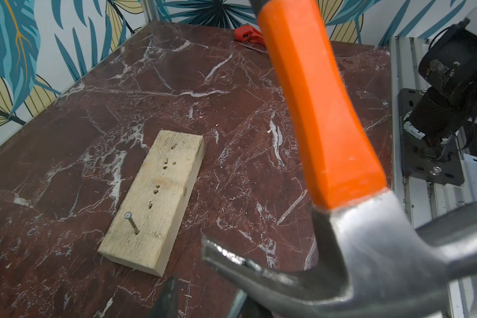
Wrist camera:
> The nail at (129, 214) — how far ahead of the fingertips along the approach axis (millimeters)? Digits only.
136
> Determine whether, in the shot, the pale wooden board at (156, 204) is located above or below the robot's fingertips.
above
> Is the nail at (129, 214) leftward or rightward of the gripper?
left
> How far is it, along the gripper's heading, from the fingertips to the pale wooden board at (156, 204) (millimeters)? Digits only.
187
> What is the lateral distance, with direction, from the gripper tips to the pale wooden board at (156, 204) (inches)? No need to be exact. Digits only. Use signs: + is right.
-3
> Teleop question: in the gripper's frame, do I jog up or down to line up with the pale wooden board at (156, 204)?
down
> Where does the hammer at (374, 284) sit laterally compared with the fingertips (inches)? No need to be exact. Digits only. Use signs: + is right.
+2
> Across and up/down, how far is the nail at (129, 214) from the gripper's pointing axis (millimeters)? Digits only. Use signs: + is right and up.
(-88, -82)
